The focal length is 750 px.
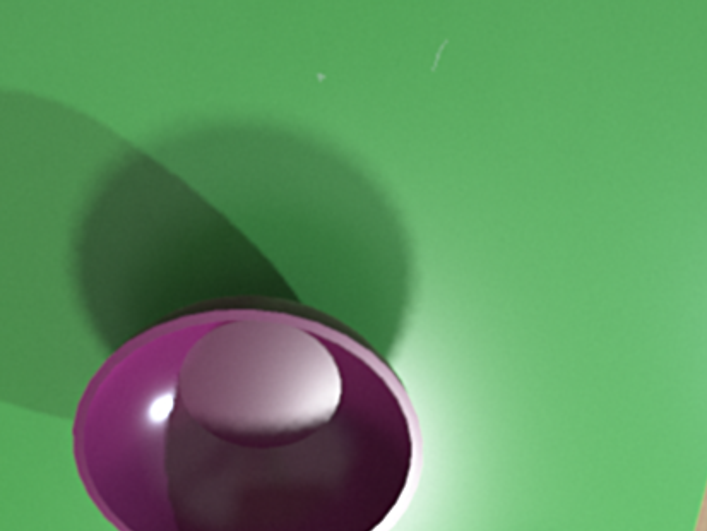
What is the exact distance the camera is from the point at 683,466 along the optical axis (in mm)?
262

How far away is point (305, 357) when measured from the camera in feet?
0.760

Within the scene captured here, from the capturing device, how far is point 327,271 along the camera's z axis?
0.222 meters

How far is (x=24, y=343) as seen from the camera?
232 millimetres

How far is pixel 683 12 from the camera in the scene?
187mm

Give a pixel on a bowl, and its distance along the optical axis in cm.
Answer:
[249,439], 24.7 cm
